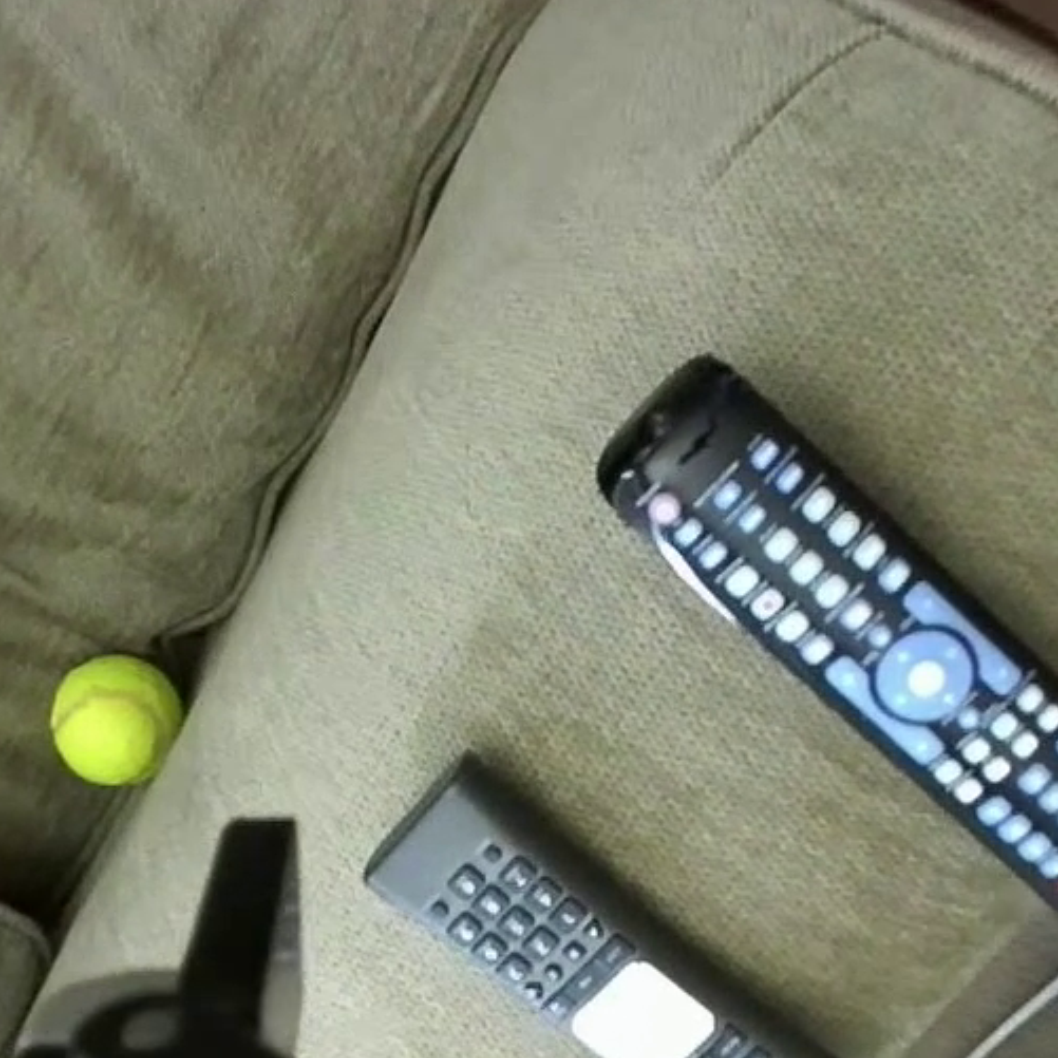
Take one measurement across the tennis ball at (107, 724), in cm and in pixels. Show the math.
Real size ≈ 6.6 cm
Opposite edges: (78, 775), (146, 661)
Size in the image = sqrt((146 - 78)^2 + (775 - 661)^2) = 133 px
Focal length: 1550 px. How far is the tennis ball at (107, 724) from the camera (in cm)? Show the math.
Depth = focal length * real size / size in the image = 1550 * 6.6 / 133 = 76.9 cm
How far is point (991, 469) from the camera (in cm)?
43.5
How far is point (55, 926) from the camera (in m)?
0.82
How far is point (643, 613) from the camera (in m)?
0.46
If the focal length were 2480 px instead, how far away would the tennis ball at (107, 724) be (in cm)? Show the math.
Depth = focal length * real size / size in the image = 2480 * 6.6 / 133 = 123.1 cm
